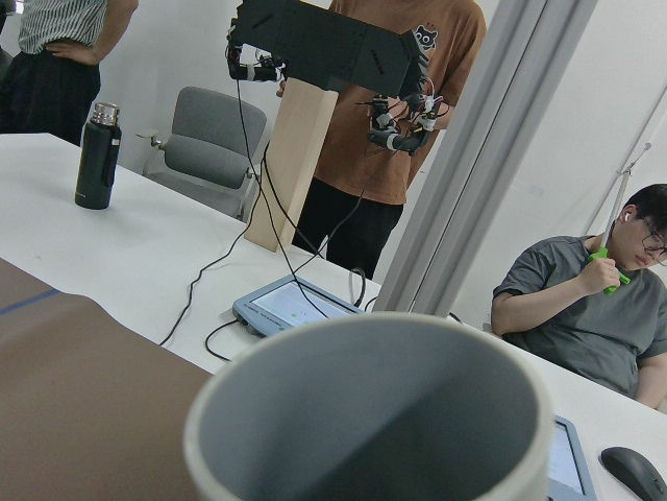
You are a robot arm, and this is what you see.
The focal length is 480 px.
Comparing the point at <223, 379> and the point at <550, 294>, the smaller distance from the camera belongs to the point at <223, 379>.
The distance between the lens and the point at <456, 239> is 39 cm.
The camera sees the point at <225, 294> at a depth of 91 cm.
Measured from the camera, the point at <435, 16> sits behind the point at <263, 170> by 24 cm.
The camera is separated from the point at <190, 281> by 91 cm.
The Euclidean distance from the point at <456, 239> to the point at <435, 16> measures 119 cm.
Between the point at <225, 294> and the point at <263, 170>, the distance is 35 cm.
